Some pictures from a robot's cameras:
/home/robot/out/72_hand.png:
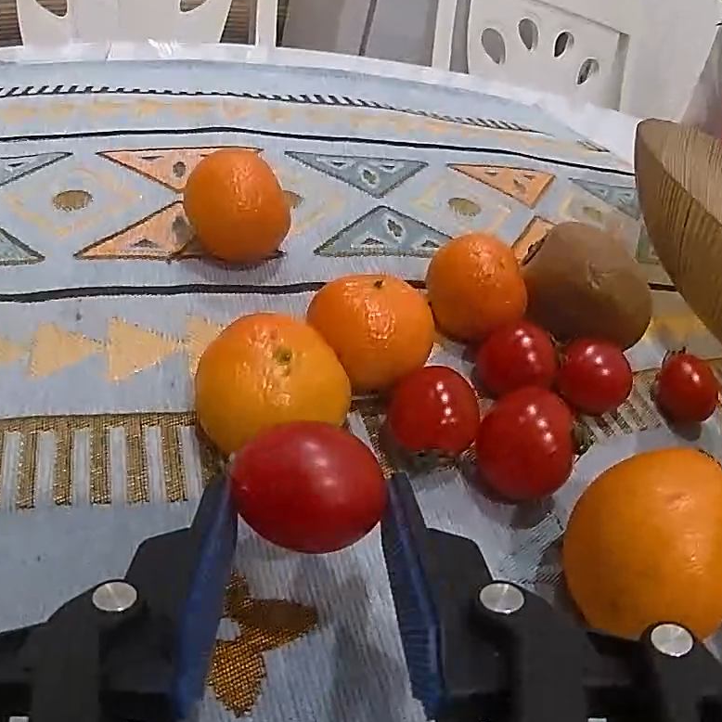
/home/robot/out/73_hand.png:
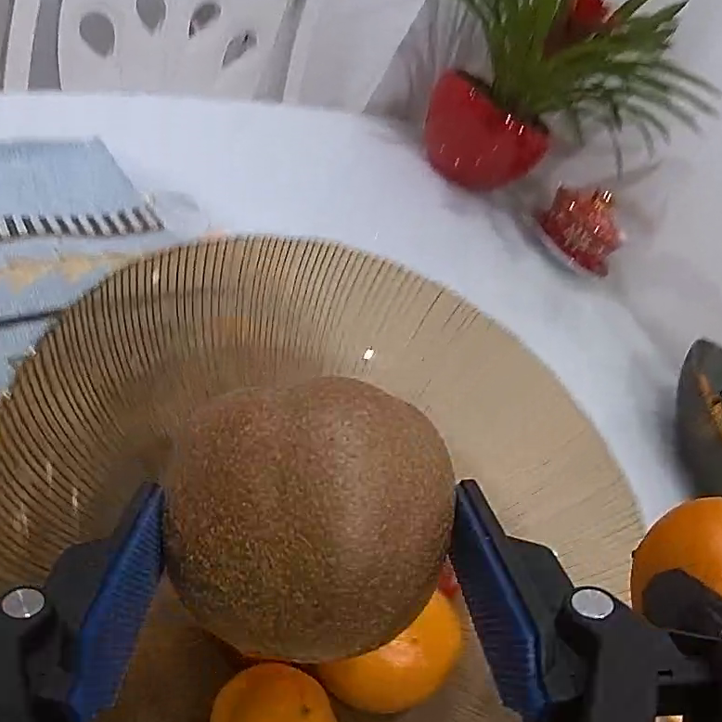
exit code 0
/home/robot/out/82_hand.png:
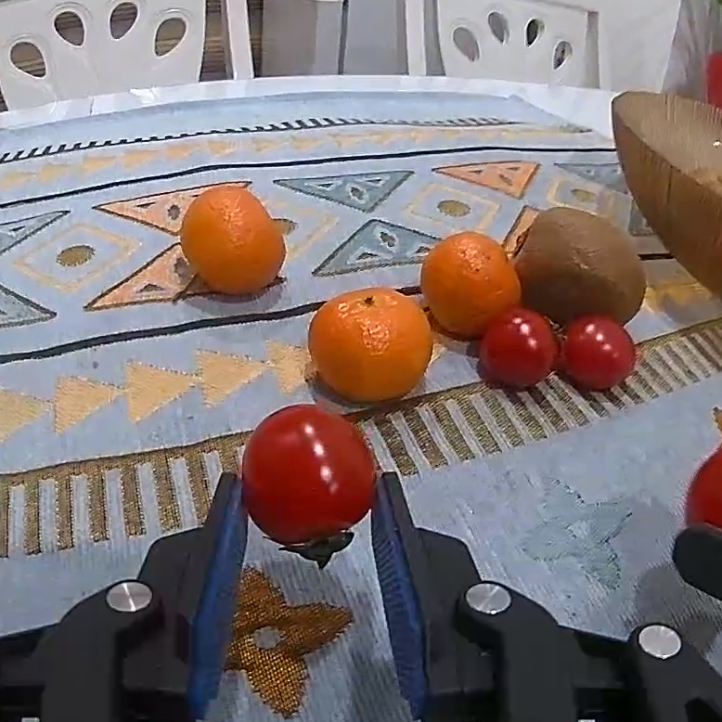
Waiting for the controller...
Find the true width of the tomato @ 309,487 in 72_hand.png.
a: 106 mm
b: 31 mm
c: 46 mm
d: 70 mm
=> b
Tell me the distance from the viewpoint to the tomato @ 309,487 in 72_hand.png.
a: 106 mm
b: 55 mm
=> a
